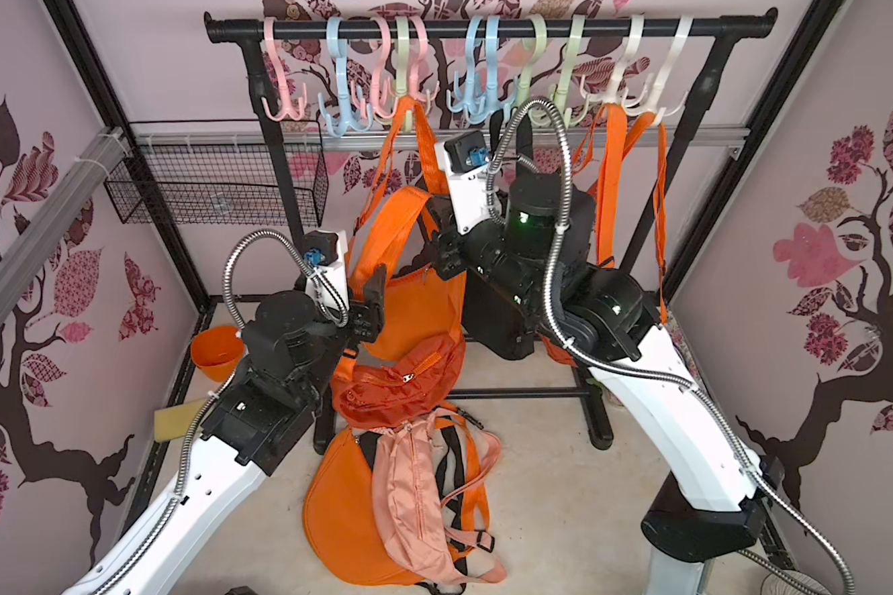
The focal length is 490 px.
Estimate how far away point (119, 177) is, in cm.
86.7
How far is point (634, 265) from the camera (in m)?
0.85
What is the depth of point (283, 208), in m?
0.74
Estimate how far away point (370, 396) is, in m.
0.78
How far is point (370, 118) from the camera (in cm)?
62.5
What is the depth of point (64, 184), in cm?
77.1
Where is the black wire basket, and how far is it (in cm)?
(283, 184), 71.6 cm
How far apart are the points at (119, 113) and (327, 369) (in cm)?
71.8
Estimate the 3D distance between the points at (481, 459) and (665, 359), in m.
0.56
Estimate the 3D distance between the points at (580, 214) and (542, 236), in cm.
3.5
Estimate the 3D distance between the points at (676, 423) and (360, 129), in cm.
51.1
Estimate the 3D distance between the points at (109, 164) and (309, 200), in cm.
35.6
